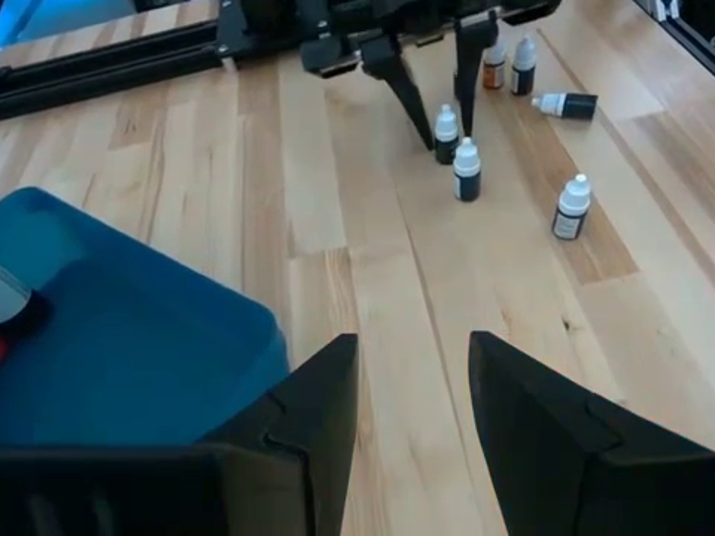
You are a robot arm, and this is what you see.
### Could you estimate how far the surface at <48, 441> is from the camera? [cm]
29.7 centimeters

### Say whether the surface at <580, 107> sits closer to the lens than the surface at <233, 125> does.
yes

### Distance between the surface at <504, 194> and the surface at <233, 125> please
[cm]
26.5 centimeters

